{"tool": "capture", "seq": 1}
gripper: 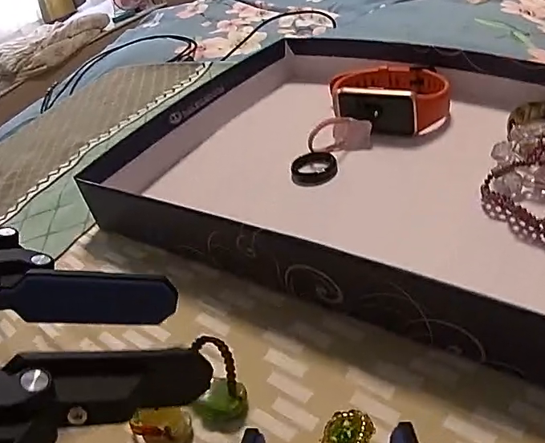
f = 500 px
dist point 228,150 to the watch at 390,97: 4 inches
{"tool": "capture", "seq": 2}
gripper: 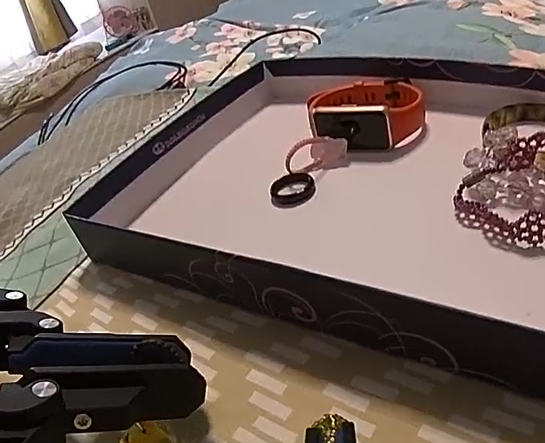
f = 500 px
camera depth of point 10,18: 85 inches
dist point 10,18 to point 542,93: 104 inches
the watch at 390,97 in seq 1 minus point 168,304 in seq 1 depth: 3 inches
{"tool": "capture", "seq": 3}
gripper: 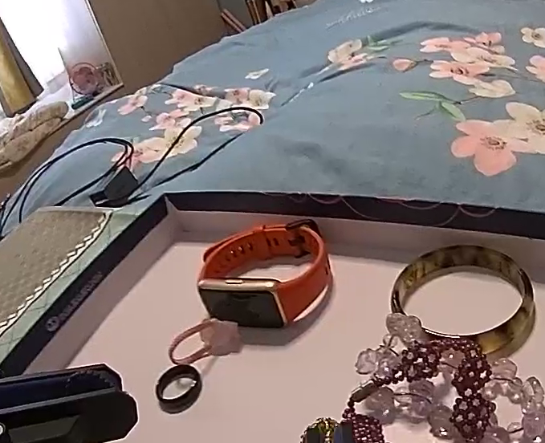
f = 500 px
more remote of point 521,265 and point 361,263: Point 361,263
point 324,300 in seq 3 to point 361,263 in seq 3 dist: 1 inch
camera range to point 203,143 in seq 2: 12 inches
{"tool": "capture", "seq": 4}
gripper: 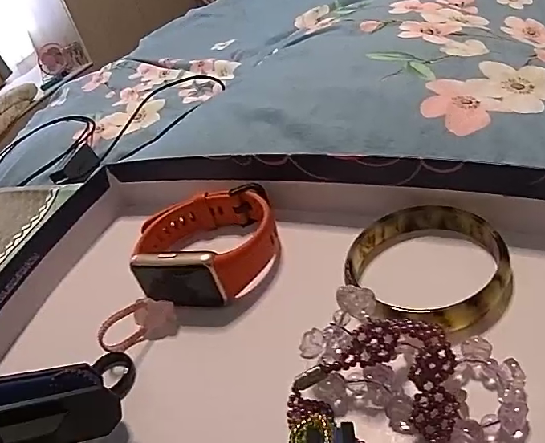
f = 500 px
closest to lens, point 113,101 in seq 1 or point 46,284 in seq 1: Point 46,284 in seq 1
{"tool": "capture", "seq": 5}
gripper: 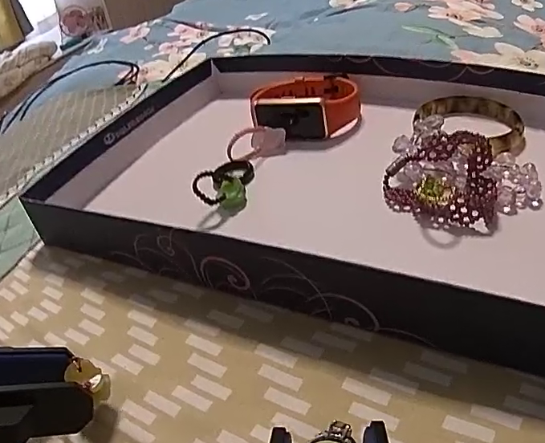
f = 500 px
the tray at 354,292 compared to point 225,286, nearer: The tray at 354,292
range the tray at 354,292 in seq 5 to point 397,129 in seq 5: 6 inches
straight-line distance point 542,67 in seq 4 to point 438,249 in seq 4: 14 inches
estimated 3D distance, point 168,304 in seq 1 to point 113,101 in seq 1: 12 inches
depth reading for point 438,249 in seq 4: 7 inches
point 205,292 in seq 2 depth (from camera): 8 inches
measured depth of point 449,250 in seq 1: 7 inches
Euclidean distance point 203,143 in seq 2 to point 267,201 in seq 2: 3 inches
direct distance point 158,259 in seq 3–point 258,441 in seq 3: 6 inches
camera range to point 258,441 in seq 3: 7 inches
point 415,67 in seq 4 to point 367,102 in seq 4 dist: 3 inches
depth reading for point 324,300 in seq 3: 9 inches
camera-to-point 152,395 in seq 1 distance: 5 inches
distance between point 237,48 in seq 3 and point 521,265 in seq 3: 45 inches
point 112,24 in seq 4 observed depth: 93 inches
